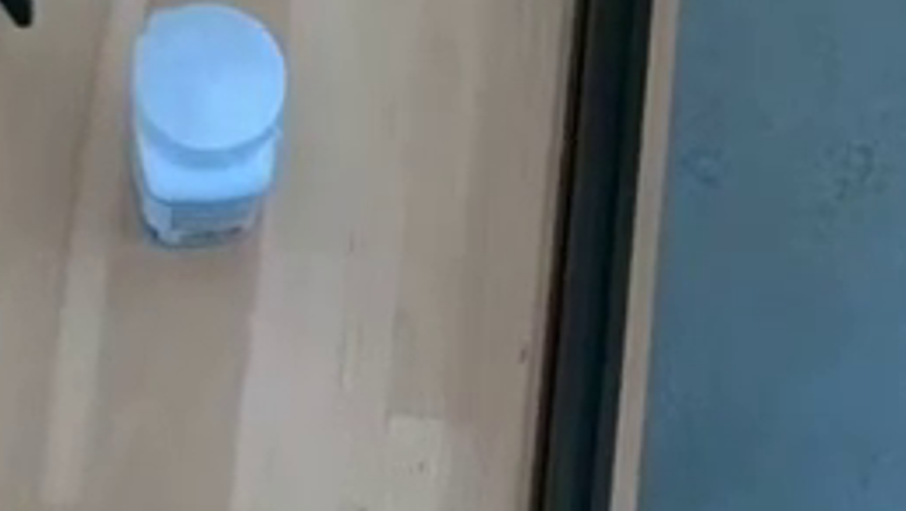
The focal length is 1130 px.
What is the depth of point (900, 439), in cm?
127.3
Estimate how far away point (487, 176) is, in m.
0.386
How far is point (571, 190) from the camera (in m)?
0.386
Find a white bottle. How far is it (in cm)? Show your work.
Pixel: (208, 78)
Edges: (134, 124), (281, 124)
Apparent size = 281 - 134 = 147 px
Physical size ≈ 3.8 cm
Distance from the camera = focal length · physical size / apparent size = 1130 · 3.8 / 147 = 29.2 cm
